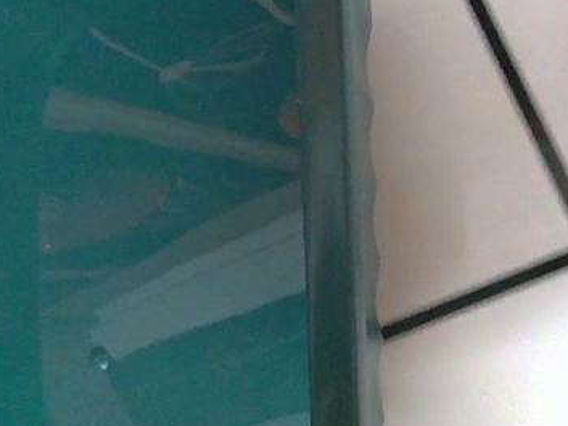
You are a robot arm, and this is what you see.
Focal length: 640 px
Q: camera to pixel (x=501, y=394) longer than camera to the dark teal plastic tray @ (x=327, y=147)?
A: yes
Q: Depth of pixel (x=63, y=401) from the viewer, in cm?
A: about 16.3 centimeters
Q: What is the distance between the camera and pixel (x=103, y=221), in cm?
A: about 16.3 centimeters
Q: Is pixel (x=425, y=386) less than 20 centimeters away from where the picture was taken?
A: yes
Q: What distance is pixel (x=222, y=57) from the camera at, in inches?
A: about 6.1 inches
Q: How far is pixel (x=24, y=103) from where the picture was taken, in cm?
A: about 17.2 centimeters
